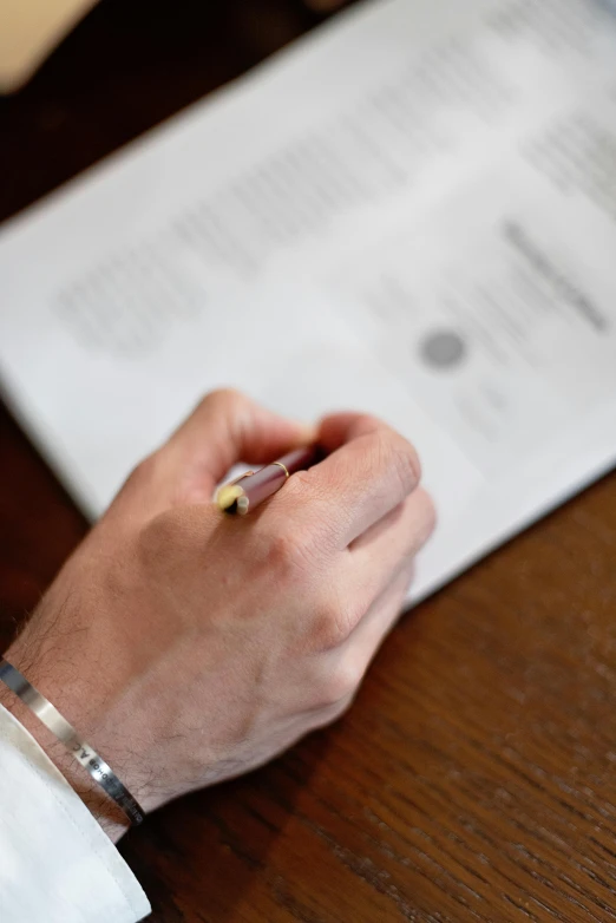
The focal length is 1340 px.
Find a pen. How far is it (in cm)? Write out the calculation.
Pixel: (262, 483)
Endpoints: (220, 509), (316, 450)
Size in pixels = √((316 − 220)² + (509 − 450)²) = 113 px
True size ≈ 3.7 cm
Depth = focal length × true size / size in pixels = 1340 × 3.7 / 113 = 43.9 cm
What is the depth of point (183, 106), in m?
0.655
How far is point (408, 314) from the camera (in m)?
0.567
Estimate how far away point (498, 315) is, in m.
0.559
